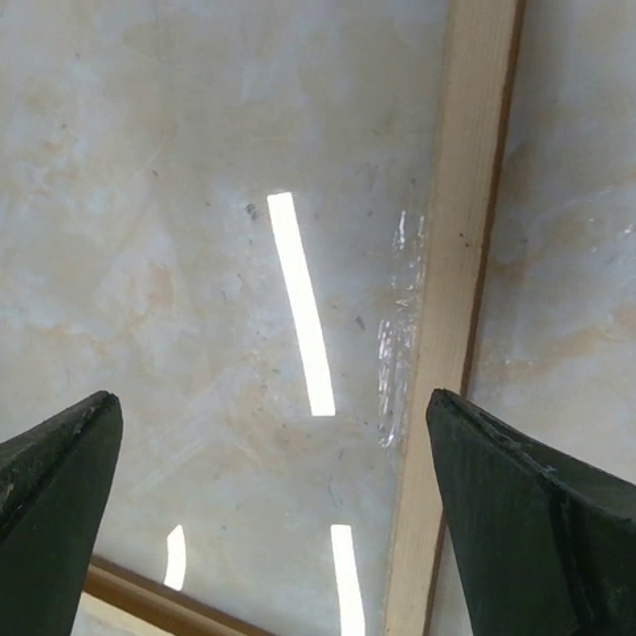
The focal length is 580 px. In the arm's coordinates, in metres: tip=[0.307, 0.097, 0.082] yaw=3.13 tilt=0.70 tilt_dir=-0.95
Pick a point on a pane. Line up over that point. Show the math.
Pane: pixel (92, 135)
Spot straight below the gripper: (360, 325)
Offset right in the image ~ -0.116 m
Offset up in the image ~ 0.064 m
Image right, in the arm's axes = (cos(yaw), sin(yaw)) = (cos(3.13), sin(3.13)) = (-1.000, 0.012)
Image up, in the arm's axes = (-sin(yaw), cos(yaw)) = (-0.012, -1.000)
Move = offset right * image right + offset up * image up = -0.116 * (-1.000, 0.012) + 0.064 * (-0.012, -1.000) = (0.115, -0.065) m
Goal = tip + move = (0.307, 0.097) + (0.115, -0.065) = (0.422, 0.032) m
Length of the move = sqrt(0.115**2 + (-0.065)**2) = 0.132 m
Lined up before moving (within 0.02 m)? 0.132 >= 0.02, so no
